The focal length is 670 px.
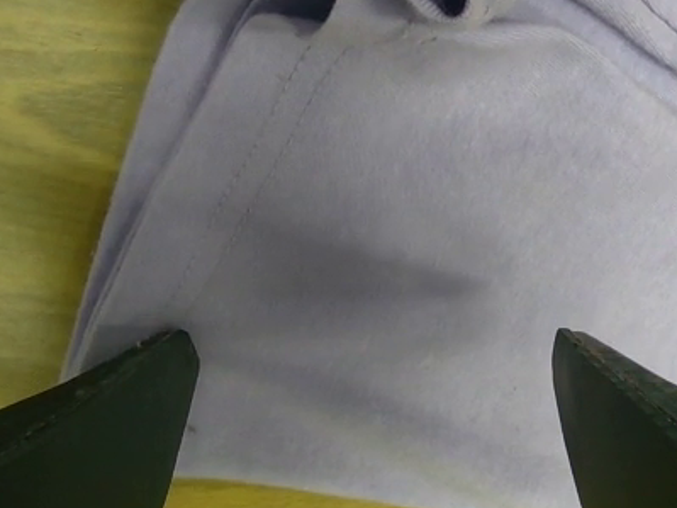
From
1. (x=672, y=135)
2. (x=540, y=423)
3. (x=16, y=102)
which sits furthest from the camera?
(x=540, y=423)

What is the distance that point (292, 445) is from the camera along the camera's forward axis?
0.170m

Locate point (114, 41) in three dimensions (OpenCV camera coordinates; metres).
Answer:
(-0.044, -0.041, 0.135)

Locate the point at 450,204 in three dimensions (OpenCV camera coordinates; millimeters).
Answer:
(27, -12, 158)

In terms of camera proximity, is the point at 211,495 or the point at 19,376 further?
the point at 211,495

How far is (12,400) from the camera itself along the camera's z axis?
0.155 metres

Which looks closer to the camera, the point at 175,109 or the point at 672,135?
the point at 175,109

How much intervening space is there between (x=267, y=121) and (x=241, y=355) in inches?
2.16

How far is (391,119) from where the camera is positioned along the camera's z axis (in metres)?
0.148

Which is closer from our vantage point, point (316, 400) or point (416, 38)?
point (416, 38)

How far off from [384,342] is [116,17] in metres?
0.093

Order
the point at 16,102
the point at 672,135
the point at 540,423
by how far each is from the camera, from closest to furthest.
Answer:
the point at 16,102 → the point at 672,135 → the point at 540,423

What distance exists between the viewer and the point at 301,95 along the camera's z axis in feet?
0.470

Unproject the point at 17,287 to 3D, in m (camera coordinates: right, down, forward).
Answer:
(-0.068, 0.007, 0.147)

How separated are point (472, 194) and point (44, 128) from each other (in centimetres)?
9.3

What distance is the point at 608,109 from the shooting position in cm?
15.7

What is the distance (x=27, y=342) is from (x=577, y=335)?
119 mm

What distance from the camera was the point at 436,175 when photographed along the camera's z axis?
15.4 centimetres

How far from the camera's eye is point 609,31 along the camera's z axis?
0.152 metres

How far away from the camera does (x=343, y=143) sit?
0.148 m

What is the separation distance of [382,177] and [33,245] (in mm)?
76

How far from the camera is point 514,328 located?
0.174m

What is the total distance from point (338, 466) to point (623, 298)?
9.1 centimetres
